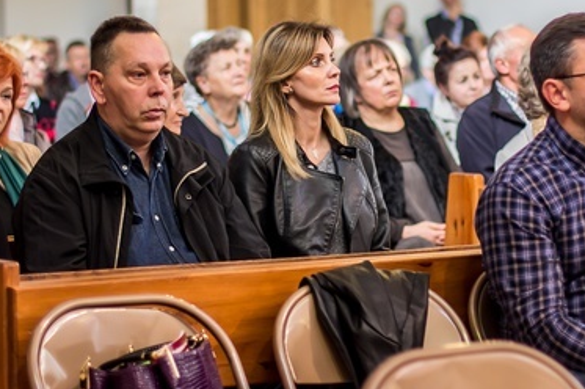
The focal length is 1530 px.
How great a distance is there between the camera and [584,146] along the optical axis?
13.1ft

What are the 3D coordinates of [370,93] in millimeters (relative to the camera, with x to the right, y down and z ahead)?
(335, -432, 6517)

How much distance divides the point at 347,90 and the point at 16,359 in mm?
3283

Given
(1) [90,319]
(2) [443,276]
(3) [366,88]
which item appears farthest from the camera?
(3) [366,88]

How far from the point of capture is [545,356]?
10.4 ft

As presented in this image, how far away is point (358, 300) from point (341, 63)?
122 inches

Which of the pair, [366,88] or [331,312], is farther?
[366,88]

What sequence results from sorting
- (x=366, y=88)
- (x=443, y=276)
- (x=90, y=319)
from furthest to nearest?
(x=366, y=88)
(x=443, y=276)
(x=90, y=319)

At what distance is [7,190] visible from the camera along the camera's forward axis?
5.27 meters

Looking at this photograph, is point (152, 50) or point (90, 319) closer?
point (90, 319)

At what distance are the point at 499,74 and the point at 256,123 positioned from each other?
2.46 m

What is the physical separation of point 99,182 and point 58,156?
156 mm

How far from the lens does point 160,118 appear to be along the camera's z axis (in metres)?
4.42

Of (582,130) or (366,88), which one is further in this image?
(366,88)

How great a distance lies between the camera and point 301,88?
16.9ft

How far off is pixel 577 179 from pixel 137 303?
119 cm

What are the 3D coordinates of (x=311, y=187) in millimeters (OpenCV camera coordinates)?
(62, -23, 5057)

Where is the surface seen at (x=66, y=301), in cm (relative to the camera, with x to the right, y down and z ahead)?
(-52, 25, 359)

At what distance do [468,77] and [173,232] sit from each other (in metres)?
4.60

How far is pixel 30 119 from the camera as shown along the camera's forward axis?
694 centimetres

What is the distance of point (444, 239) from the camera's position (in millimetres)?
5225

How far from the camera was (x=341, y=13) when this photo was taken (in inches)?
697

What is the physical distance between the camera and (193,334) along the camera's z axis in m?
3.60
